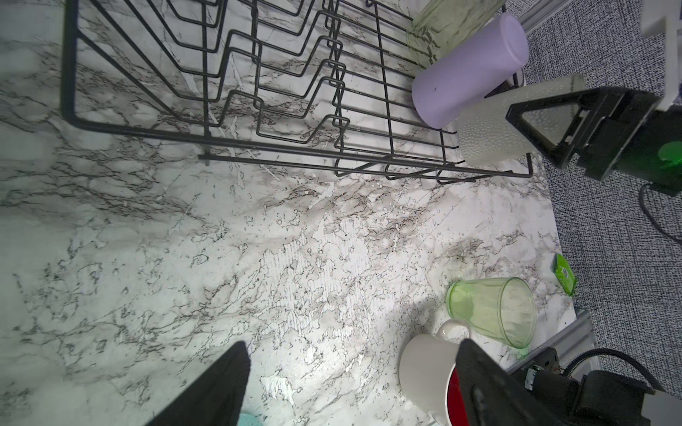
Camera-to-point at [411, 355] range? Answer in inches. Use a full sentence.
The estimated depth of the point at [411, 355] from the camera is 11.9 inches.
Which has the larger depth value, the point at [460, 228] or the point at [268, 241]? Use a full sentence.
Seen from the camera, of the point at [460, 228] and the point at [268, 241] the further one is the point at [460, 228].
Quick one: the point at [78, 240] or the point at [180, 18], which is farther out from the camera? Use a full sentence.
Of the point at [180, 18] and the point at [78, 240], the one with the larger depth is the point at [180, 18].
